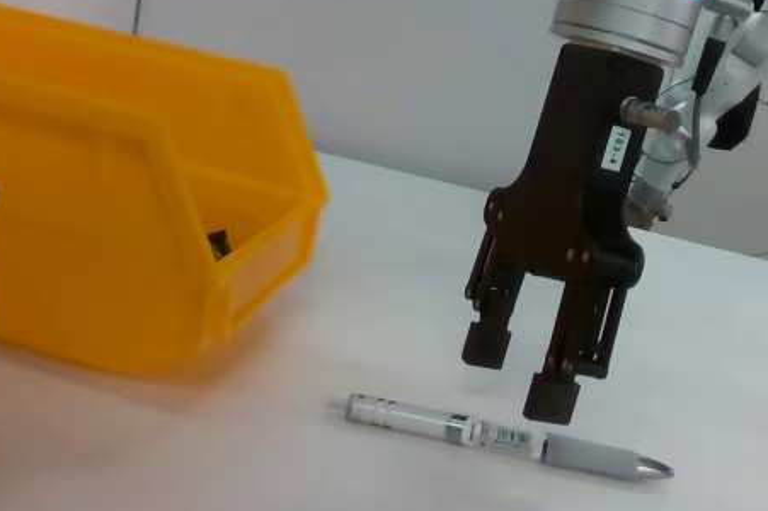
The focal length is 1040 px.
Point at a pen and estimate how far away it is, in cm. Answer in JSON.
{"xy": [504, 438], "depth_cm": 43.6}
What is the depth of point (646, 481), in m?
0.435
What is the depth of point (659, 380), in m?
0.535
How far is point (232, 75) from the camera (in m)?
0.521
